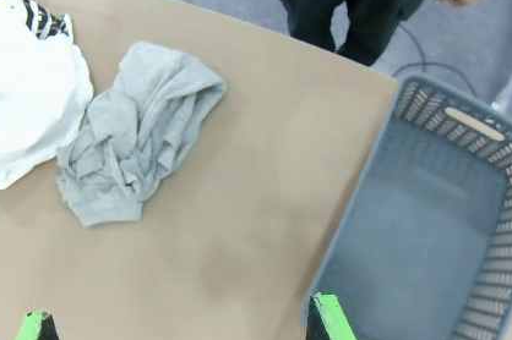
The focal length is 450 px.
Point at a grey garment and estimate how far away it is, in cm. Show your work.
Pixel: (141, 127)
Edges: (76, 214), (191, 57)
Apparent span = √((191 - 76)² + (214 - 57)²) = 195 px
Real span ≈ 26.3 cm
Distance = focal length · real span / apparent span = 450 · 26.3 / 195 = 60.7 cm
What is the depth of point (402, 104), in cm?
50.9
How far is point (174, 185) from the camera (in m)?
0.59
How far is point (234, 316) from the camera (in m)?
0.56
